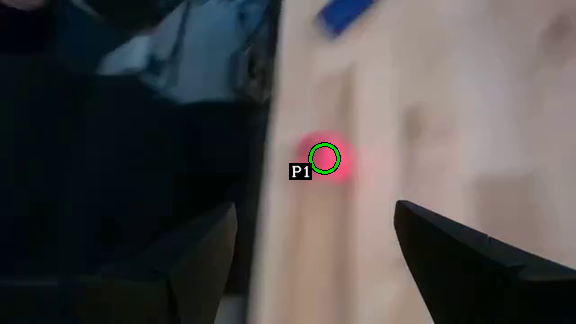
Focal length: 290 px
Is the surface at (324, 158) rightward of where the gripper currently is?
yes
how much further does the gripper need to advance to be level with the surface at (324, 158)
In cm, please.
12.3
